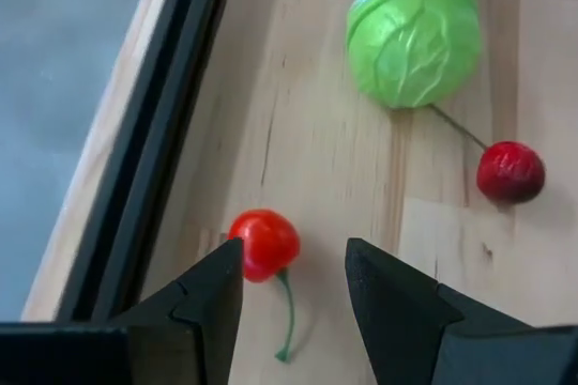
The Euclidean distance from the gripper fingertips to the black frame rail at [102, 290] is 69 mm.
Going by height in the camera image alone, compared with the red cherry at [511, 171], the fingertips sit lower.
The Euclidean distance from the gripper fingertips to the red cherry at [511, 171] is 82 mm.
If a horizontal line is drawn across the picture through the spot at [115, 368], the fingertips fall above it.
